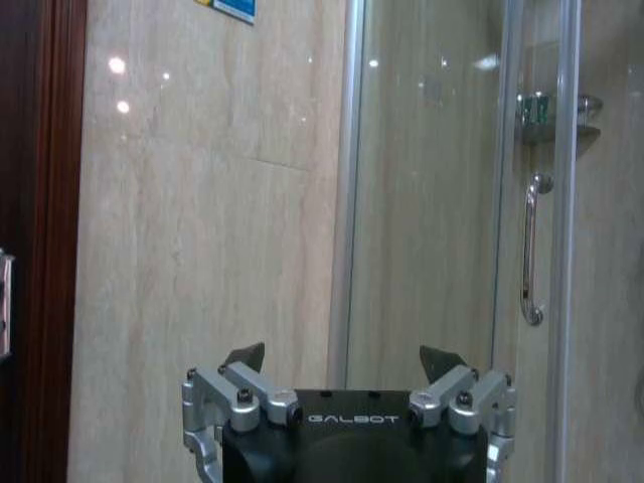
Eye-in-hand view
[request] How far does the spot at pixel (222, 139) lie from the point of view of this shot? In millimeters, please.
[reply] Close to 622 mm.
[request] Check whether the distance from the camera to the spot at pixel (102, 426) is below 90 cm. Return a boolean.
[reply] true
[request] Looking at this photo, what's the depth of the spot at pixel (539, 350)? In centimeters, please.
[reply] That's 42 cm.
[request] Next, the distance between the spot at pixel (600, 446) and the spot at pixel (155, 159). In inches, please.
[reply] They're about 51 in apart.
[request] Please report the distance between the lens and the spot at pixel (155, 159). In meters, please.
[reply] About 0.56 m.
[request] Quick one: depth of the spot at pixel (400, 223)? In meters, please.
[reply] Around 0.62 m.
